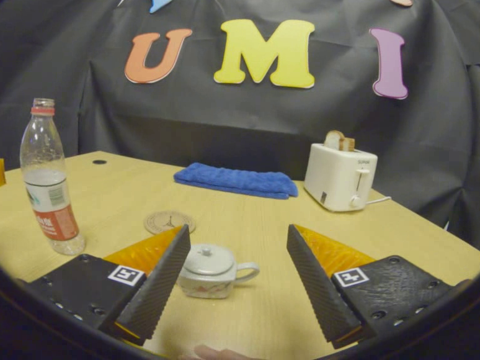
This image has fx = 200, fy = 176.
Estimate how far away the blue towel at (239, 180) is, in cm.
60.5
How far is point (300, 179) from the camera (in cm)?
72.3
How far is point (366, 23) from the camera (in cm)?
52.8
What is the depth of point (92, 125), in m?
0.88
